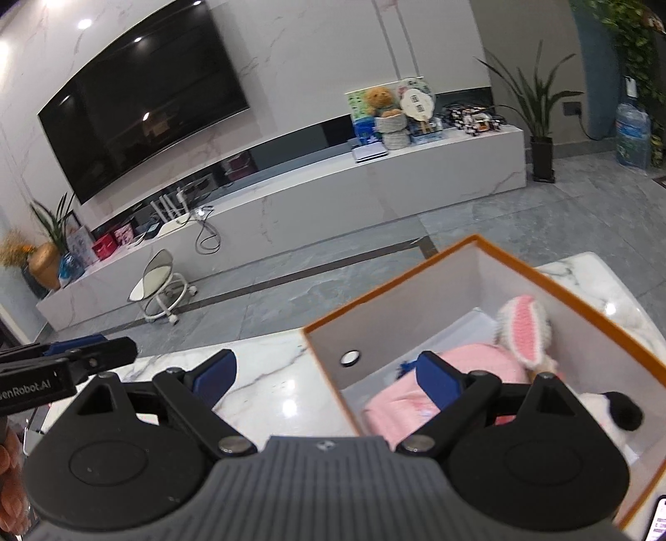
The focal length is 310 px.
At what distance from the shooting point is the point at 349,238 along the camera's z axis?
1.431 metres

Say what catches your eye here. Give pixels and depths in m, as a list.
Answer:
- table (271, 375): 0.412 m
- orange box (400, 278): 0.301 m
- bundled garment (485, 357): 0.219 m
- knitted rabbit (527, 331): 0.221 m

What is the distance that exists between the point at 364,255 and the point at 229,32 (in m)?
1.254

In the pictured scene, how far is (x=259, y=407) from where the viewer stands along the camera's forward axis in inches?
14.69

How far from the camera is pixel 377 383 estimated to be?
1.126 feet

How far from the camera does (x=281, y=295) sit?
126.5cm

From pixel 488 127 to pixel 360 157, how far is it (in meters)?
0.639

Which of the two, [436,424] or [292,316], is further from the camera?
[292,316]

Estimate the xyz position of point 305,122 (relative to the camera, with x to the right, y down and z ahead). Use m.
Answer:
(-0.108, -0.772, 1.392)

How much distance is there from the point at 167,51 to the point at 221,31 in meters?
0.270

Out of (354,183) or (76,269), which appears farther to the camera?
(76,269)

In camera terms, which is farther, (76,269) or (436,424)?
(76,269)

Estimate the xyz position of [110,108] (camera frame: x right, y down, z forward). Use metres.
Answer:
(-1.124, -0.891, 1.138)

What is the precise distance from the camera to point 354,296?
1.118 m

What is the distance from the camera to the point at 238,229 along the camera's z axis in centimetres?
144.1

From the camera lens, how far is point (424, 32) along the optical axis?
109.3 cm

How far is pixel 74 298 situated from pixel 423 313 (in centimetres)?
235.2

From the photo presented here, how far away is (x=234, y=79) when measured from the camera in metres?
1.151
